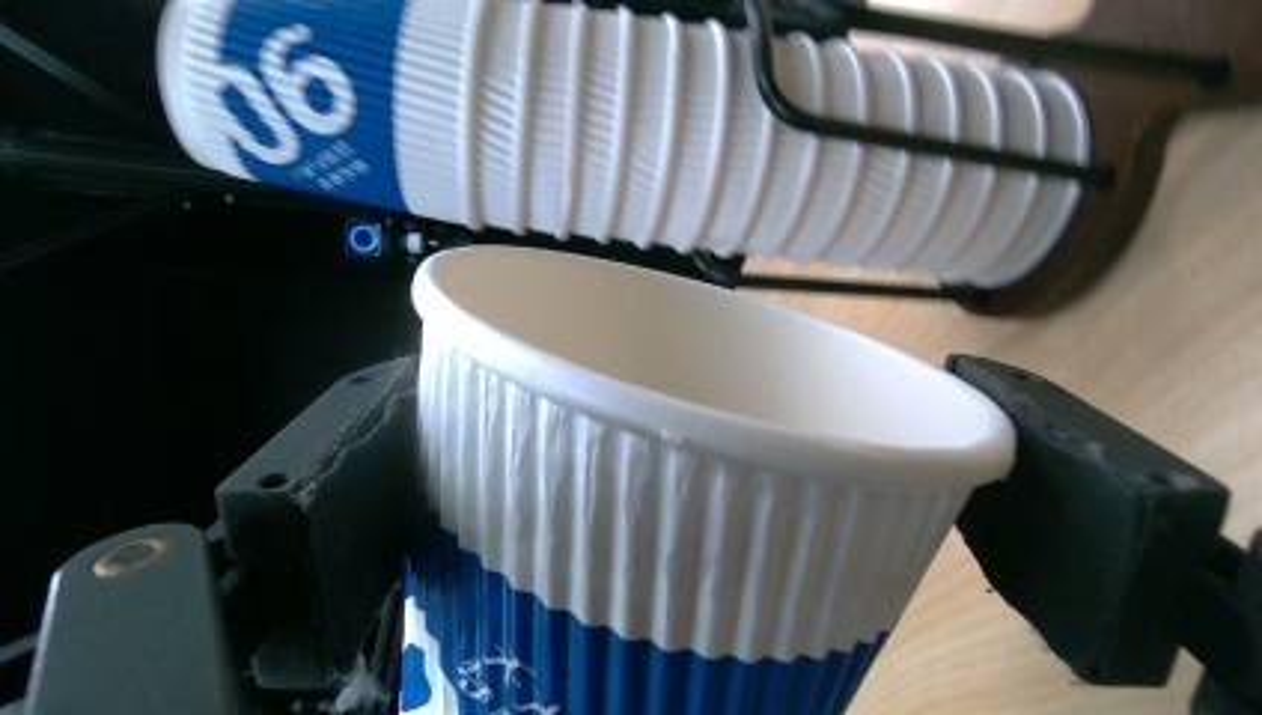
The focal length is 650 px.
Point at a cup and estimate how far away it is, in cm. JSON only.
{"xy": [703, 463], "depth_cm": 5.4}
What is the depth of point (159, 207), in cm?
128.0
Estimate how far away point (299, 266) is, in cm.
133.4
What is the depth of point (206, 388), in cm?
127.4
